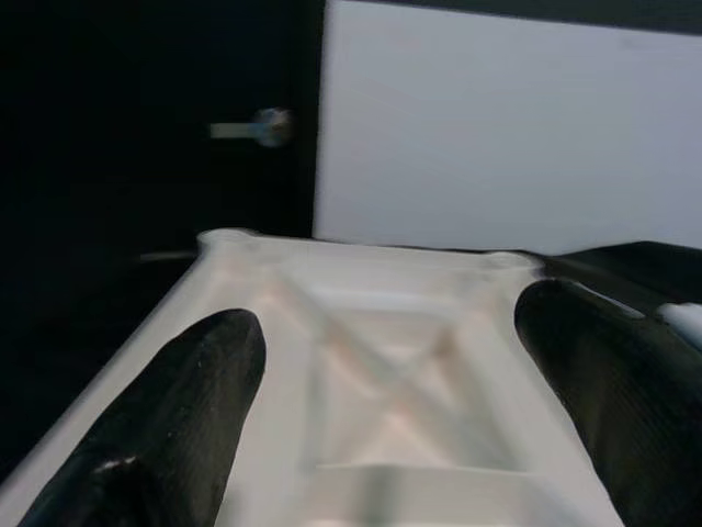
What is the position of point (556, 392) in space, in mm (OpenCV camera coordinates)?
(41, 27, 91)

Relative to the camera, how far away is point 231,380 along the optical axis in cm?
8.2

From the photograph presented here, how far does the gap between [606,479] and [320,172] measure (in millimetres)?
635

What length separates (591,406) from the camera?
0.08 m

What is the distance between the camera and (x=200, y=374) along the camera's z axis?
0.07 meters

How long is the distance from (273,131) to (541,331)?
718mm

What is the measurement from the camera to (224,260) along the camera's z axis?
1.502ft

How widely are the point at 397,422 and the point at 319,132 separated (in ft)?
1.56

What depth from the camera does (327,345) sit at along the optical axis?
14.43 inches

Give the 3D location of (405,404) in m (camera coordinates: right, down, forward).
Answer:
(0.034, 0.097, 0.305)

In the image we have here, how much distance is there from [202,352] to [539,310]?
0.07 meters

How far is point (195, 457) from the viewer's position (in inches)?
2.64

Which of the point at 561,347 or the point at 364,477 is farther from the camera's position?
the point at 364,477

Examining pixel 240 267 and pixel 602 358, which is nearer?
pixel 602 358

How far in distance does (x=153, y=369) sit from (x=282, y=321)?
0.33 m

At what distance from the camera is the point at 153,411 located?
63 millimetres

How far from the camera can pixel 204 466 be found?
0.230 ft

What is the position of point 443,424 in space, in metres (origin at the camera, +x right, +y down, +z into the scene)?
(0.057, 0.106, 0.290)

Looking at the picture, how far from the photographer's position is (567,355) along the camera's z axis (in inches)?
3.37

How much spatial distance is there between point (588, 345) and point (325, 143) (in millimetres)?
618

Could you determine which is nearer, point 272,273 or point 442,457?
point 442,457

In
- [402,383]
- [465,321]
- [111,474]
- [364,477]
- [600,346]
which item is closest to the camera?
[111,474]

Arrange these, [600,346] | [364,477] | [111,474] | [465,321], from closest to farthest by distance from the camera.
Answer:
[111,474] < [600,346] < [364,477] < [465,321]
